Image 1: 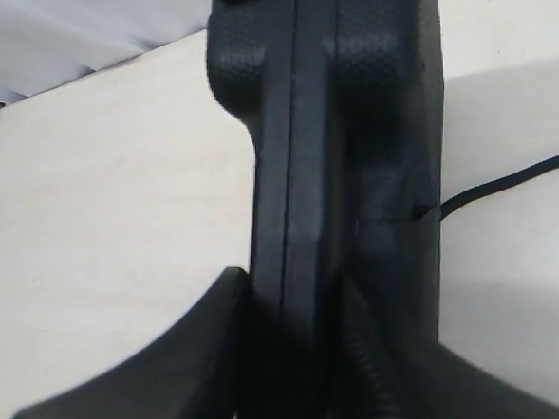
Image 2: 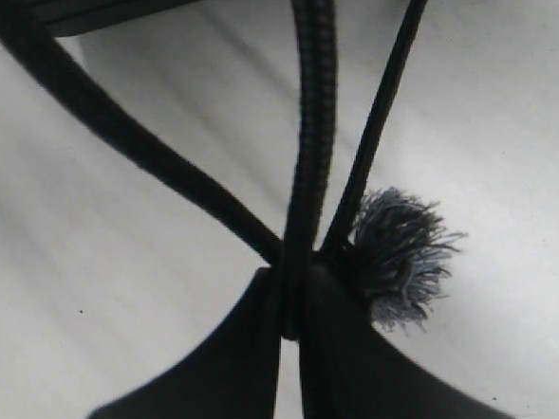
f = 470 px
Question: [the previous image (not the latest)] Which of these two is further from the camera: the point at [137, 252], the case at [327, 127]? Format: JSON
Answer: {"result": "point at [137, 252]"}

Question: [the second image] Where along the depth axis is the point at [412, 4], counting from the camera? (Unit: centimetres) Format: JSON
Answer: {"result_cm": 23.8}

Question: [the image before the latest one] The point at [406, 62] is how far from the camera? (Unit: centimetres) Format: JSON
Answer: {"result_cm": 10.3}

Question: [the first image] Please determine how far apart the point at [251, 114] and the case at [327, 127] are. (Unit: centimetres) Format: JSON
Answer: {"result_cm": 2.7}

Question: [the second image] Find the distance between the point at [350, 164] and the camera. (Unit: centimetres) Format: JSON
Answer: {"result_cm": 24.5}

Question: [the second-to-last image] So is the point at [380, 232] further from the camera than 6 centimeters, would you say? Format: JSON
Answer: {"result": true}

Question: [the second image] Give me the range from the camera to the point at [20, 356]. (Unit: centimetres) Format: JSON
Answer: {"result_cm": 29.1}

